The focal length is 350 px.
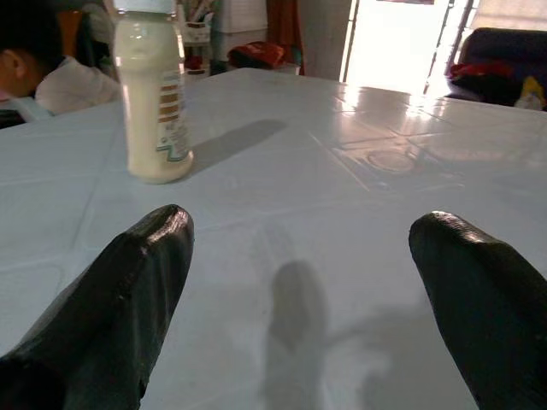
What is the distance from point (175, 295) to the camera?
0.291ft

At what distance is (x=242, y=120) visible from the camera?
0.422 m

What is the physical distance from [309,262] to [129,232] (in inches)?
5.50

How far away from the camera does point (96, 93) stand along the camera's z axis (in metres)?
0.846

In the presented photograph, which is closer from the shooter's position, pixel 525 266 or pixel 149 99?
pixel 525 266

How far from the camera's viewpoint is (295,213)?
0.247 metres

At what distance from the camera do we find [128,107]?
236mm

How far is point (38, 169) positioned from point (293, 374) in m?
0.255

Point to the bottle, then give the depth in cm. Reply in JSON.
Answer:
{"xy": [155, 102], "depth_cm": 23.3}

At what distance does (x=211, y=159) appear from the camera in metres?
0.316

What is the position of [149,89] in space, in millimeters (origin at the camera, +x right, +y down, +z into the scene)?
(-81, -74, 228)

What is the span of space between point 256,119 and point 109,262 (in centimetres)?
38.0

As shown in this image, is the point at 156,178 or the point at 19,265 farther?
the point at 156,178

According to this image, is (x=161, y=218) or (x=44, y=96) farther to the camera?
(x=44, y=96)

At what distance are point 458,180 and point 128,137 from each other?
293mm

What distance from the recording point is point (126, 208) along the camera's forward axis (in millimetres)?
237

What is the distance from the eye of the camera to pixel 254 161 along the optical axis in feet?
1.056

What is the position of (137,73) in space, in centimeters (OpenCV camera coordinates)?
(-8.8, -8.2, 22.3)
